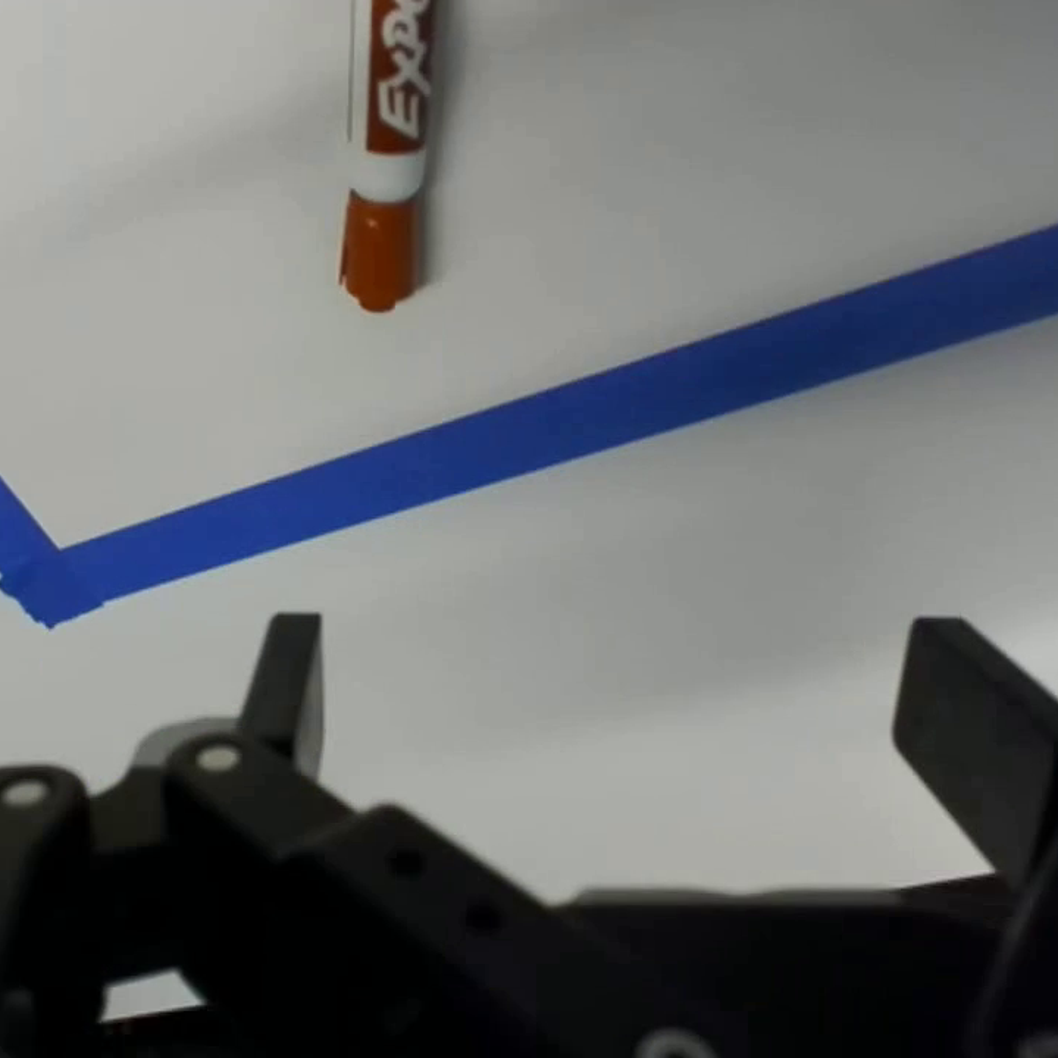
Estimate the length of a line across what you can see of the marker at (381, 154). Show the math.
Actual span ≈ 1.6 cm
Opposite edges: (351, 153), (425, 156)
Span in pixels = sqrt((425 - 351)^2 + (156 - 153)^2) = 74 px
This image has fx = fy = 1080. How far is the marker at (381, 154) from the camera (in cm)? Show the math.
Distance = focal length * actual span / span in pixels = 1080 * 1.6 / 74 = 23.4 cm
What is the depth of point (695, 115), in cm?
23.6
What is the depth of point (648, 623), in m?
0.334
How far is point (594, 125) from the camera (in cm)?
23.8
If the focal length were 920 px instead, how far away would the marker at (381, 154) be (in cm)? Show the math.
Distance = focal length * actual span / span in pixels = 920 * 1.6 / 74 = 19.9 cm
